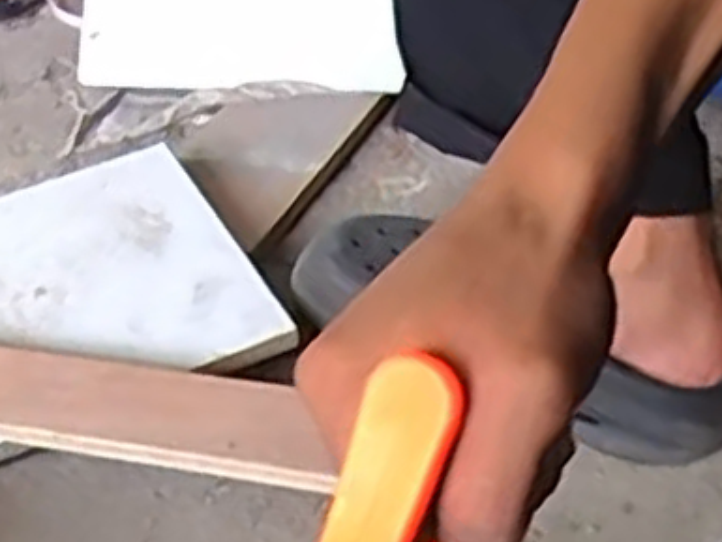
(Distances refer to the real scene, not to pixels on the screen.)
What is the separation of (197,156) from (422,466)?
0.645 meters

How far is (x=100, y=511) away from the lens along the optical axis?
0.651 m

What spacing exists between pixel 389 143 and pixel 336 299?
0.253 m

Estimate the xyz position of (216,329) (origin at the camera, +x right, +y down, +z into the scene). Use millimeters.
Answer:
(-91, 36, 709)

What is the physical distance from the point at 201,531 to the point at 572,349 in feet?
1.338

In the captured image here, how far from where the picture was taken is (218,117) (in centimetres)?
95.4

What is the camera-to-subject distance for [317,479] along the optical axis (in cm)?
61.5

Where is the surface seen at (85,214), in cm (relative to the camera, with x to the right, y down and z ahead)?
(-19.3, -3.9, 79.1)

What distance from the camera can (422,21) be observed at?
67.7cm

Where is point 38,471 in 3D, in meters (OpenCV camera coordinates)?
(-0.192, 0.119, 0.667)

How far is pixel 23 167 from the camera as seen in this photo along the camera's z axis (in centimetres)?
91.0

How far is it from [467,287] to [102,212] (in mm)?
540

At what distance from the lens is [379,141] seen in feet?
3.103

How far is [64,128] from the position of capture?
0.954 m

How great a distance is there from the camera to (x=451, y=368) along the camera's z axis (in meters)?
0.281

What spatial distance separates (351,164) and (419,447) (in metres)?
0.659

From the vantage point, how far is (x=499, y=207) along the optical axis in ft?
1.038
